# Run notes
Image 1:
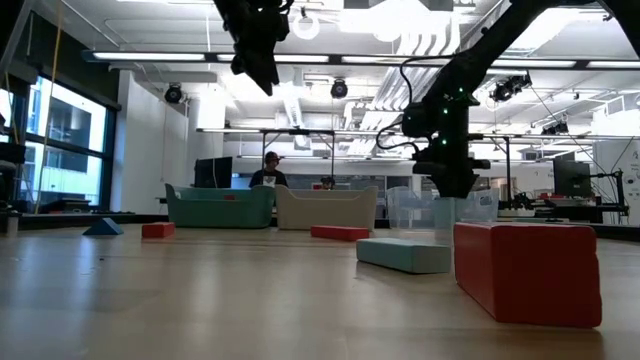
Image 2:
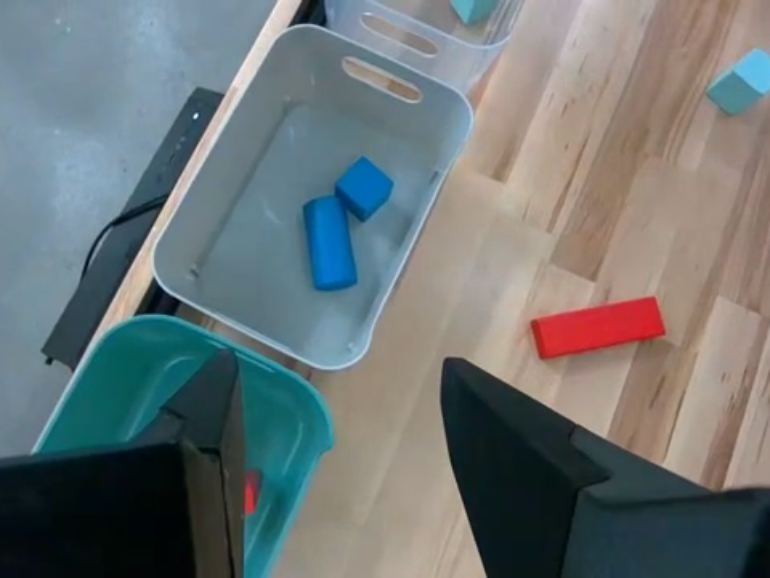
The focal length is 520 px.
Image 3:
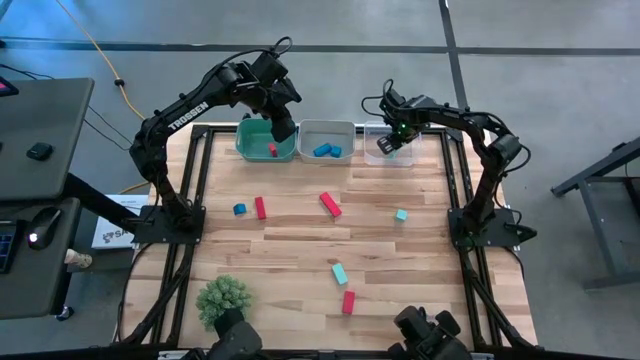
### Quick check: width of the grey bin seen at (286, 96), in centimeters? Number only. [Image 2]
15.3

